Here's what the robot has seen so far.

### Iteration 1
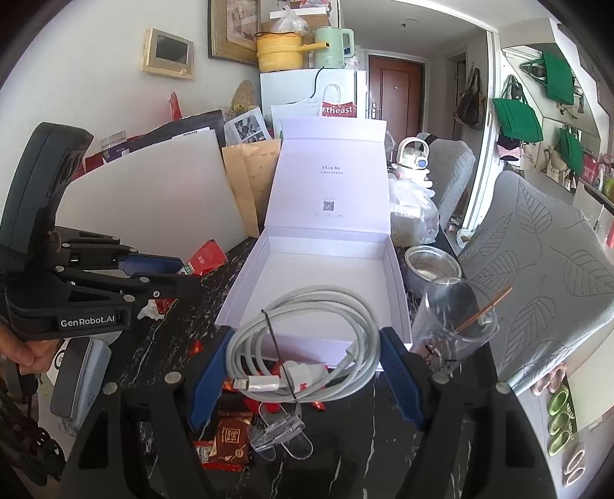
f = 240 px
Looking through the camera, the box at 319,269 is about 40.8 cm away.
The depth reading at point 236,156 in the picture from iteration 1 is 40.6 cm.

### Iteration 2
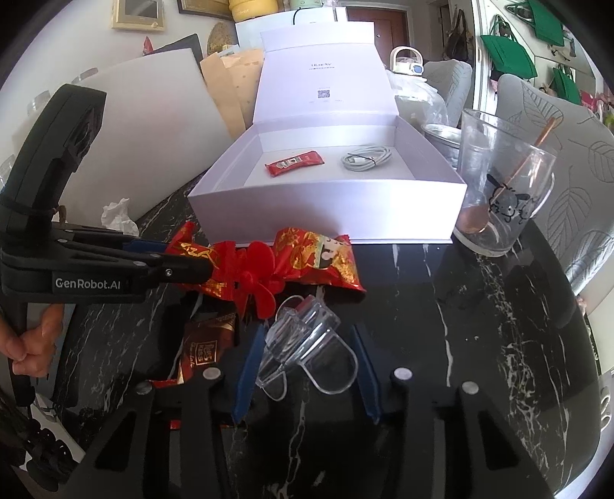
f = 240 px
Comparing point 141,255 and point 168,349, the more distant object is point 168,349.

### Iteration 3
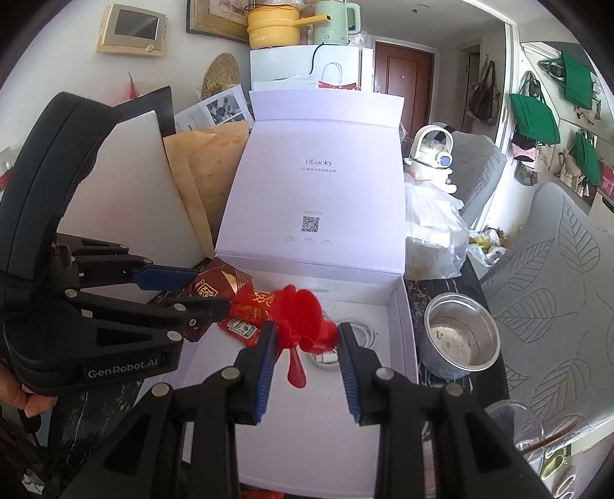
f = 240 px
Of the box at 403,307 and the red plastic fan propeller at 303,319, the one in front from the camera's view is the red plastic fan propeller.
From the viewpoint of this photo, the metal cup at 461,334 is 23.5 cm away.
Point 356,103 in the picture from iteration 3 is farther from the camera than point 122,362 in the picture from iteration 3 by 23.1 cm.

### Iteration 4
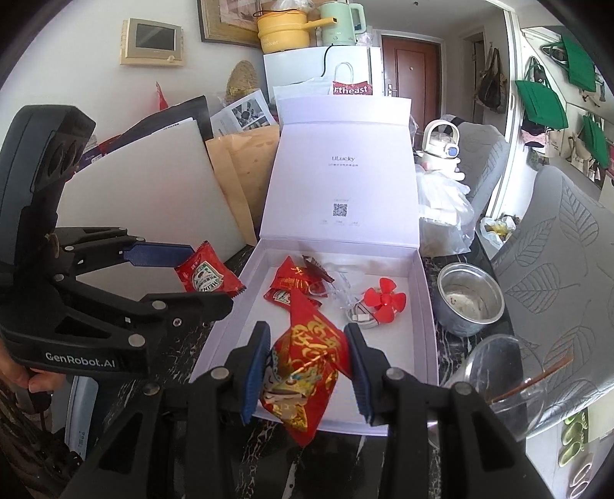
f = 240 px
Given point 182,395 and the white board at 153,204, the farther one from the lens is the white board at 153,204.
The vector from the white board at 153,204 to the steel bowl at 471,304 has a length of 47.7 cm.
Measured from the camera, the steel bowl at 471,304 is 27.3 cm away.
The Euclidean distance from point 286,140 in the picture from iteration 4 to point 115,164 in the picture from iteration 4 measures 27.8 cm.
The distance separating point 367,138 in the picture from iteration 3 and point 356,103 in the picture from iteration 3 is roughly 5.7 cm.
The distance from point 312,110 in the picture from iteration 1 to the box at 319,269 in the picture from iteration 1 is 63.1 cm.
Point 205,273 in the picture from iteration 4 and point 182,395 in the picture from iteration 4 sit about 10.2 cm from each other.
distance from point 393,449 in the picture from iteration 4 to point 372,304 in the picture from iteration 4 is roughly 23.3 cm
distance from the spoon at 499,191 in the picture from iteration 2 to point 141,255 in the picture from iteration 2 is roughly 23.1 cm
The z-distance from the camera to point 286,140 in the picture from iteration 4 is 38.3 cm.
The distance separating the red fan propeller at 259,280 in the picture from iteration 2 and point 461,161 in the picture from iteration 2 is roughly 17.9 cm.
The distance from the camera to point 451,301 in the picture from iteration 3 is 23.2 cm.
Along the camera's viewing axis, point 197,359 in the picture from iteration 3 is 22.0 cm out.
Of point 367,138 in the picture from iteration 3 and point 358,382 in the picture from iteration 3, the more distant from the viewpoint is point 367,138 in the picture from iteration 3.
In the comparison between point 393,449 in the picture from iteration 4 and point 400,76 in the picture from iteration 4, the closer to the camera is point 393,449 in the picture from iteration 4.
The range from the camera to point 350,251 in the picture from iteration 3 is 26.1 cm.
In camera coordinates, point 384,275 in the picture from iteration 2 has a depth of 17.0 cm.
